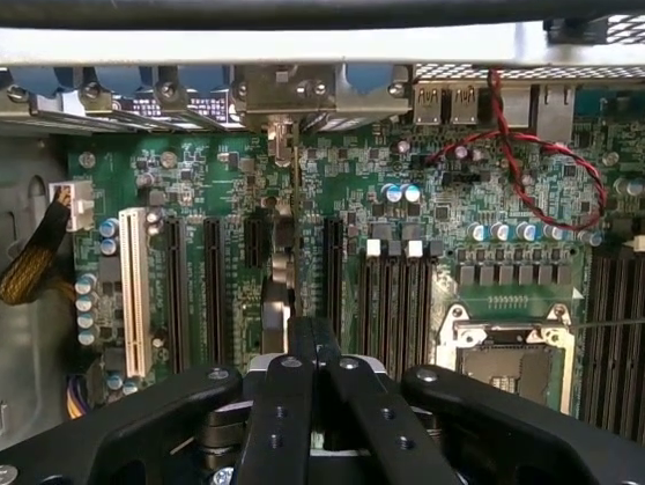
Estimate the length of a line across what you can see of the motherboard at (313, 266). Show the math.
Physical size ≈ 27.4 cm
Edge pixels: (77, 280), (603, 251)
Size in the image = √((603 − 77)² + (280 − 251)²) = 527 px
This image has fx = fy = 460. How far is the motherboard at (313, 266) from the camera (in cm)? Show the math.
Distance = focal length × physical size ÷ size in the image = 460 × 27.4 ÷ 527 = 23.9 cm
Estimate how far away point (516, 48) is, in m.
0.080
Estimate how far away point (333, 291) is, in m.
0.236
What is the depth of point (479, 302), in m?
0.241
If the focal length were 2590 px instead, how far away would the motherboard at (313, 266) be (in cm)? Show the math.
Distance = focal length × physical size ÷ size in the image = 2590 × 27.4 ÷ 527 = 134.7 cm
